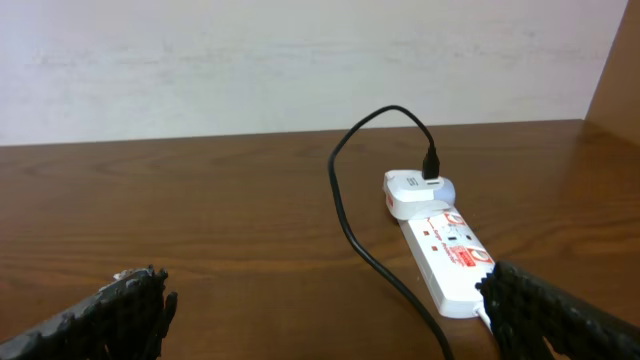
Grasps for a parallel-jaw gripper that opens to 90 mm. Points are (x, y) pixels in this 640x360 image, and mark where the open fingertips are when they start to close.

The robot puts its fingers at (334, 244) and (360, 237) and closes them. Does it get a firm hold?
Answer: Yes

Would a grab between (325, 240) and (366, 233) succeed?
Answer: Yes

